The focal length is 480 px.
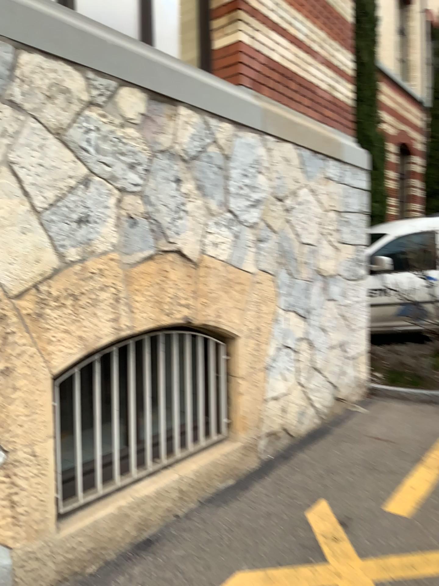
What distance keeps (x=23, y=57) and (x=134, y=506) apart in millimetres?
2042

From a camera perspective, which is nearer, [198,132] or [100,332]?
[100,332]

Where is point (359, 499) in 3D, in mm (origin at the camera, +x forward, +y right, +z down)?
(2801, 812, 1227)

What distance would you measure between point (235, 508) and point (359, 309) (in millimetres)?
2239

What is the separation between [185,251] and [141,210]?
359 mm

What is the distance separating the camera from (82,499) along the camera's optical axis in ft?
7.27

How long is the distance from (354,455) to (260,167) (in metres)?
2.09

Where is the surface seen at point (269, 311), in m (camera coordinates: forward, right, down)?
(3.18, 0.34, 0.16)

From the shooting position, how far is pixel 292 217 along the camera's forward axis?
344 cm

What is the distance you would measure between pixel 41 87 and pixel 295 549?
2.35 meters

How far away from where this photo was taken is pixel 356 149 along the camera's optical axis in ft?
14.1

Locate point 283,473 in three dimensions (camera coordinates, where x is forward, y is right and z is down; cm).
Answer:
(315, 42, 121)

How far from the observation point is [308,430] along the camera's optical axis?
3678 millimetres

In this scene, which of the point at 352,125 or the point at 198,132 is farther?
the point at 352,125

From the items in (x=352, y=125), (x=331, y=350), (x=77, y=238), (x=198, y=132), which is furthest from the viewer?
(x=352, y=125)

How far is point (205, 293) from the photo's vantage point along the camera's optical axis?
2725 millimetres

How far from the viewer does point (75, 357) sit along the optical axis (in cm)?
207

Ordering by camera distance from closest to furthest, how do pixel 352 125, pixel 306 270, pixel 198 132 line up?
pixel 198 132 < pixel 306 270 < pixel 352 125

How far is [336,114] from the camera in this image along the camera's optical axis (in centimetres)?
414

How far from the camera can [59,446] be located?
2064 millimetres

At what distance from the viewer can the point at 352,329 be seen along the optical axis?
4.25 metres

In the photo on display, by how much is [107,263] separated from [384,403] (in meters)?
3.30

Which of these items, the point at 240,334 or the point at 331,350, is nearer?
the point at 240,334
